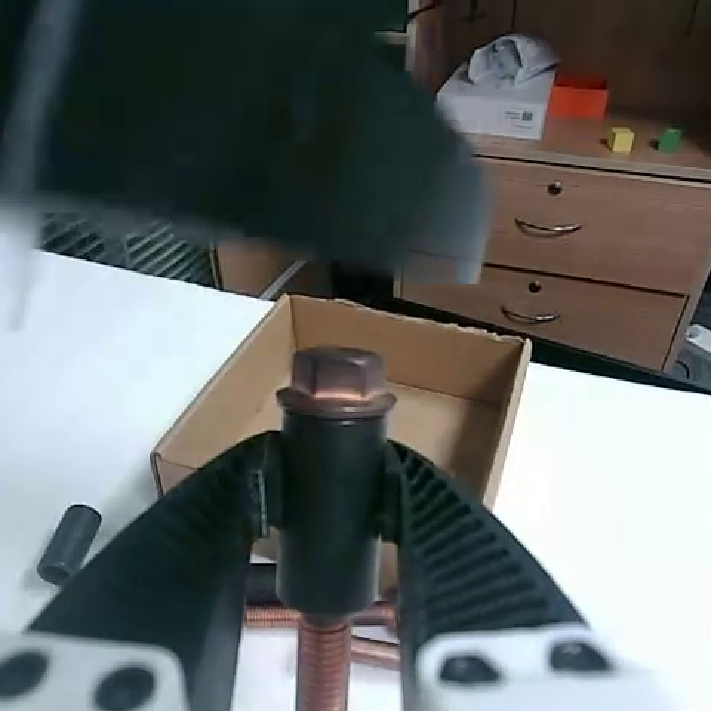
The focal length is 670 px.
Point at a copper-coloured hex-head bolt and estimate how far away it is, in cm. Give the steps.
Location: (336, 384)
Endpoints: (291, 382), (385, 382)
Apparent size = 385 - 291 = 94 px
Real size ≈ 1.8 cm
Distance from the camera = focal length · real size / apparent size = 670 · 1.8 / 94 = 12.8 cm
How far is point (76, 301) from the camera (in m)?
0.523
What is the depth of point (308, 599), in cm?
12.9
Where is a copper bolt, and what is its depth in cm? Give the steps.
Location: (325, 640)
Endpoints: (298, 662), (348, 664)
Apparent size = √((348 - 298)² + (664 - 662)²) = 50 px
Real size ≈ 1.0 cm
Distance from the camera = focal length · real size / apparent size = 670 · 1.0 / 50 = 13.4 cm
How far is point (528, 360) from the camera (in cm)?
38.8
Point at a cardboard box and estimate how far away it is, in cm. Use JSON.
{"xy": [455, 378], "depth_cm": 42.5}
